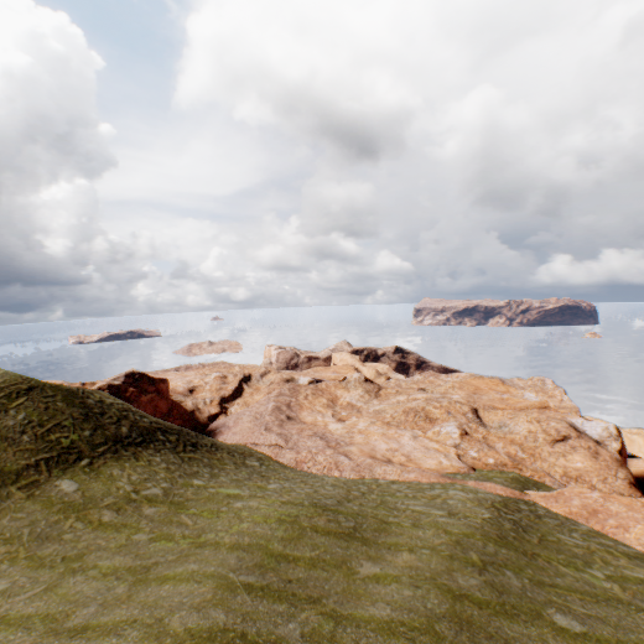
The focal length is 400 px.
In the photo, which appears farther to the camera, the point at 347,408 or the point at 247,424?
the point at 347,408

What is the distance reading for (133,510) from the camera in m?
18.8

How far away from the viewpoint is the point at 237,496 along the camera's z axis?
22.0 m

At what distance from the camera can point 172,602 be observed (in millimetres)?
10676

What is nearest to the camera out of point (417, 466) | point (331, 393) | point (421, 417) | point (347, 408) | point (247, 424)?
point (417, 466)

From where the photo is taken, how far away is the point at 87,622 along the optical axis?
10.1 m

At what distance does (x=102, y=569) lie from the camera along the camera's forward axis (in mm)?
13510

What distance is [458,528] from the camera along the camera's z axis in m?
19.7

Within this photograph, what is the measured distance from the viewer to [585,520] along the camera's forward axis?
24812 millimetres

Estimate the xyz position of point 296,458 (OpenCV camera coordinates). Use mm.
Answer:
(-2367, 11937, 34953)

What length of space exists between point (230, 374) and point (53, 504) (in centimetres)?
5507

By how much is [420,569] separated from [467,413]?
34.5 m

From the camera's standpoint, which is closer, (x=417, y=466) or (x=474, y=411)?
(x=417, y=466)

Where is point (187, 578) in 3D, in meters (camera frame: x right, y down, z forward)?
(-4.13, 7.83, 12.26)

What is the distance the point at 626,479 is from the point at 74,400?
4412 cm

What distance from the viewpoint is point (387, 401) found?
56.3 m

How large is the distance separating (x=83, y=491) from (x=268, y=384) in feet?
159

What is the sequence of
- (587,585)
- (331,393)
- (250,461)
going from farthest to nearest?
(331,393) > (250,461) > (587,585)

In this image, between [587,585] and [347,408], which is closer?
[587,585]

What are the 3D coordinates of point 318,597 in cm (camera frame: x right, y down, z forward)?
(-16, 797, 1200)

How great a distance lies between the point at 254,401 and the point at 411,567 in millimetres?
49004

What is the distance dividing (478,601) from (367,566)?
3.55 metres

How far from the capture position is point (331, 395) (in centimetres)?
5930
